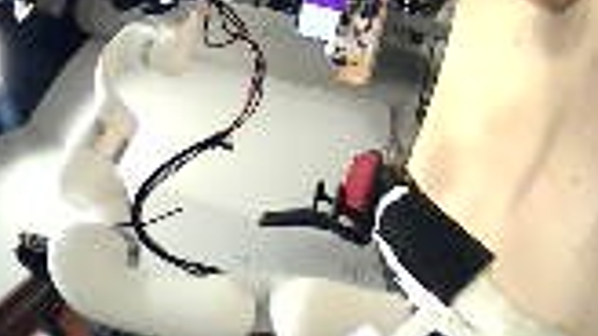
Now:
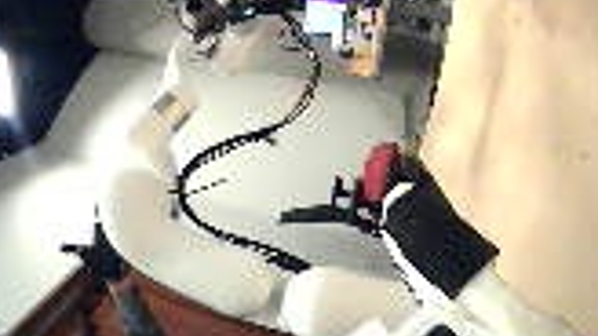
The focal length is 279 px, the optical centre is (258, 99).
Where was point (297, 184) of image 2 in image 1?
[277, 185]
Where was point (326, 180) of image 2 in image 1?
[305, 184]
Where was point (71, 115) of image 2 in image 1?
[56, 99]
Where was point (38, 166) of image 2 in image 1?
[18, 149]
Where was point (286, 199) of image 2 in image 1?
[264, 199]
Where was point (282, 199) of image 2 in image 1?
[262, 199]
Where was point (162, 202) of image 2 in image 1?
moved
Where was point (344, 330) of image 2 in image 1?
out of view
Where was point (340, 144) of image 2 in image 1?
[325, 149]
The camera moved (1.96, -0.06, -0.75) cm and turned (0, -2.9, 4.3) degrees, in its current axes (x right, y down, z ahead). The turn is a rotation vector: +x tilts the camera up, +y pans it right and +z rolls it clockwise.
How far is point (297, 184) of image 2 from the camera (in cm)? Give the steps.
Match in image 1: (277, 185)
Lens distortion: small
With the camera's turn undone = (277, 185) rotated by (0, 2.9, -4.3) degrees = (298, 183)
Disparity in x = 298 - 297 = 1 px, too small to triangulate
Depth by eye: about 233.2 cm
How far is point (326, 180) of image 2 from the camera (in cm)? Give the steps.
Match in image 1: (305, 184)
Lens distortion: small
With the camera's turn undone = (305, 184) rotated by (0, 2.9, -4.3) degrees = (326, 181)
Disparity in y = 181 - 180 = 1 px, too small to triangulate
Depth by eye: about 233.0 cm
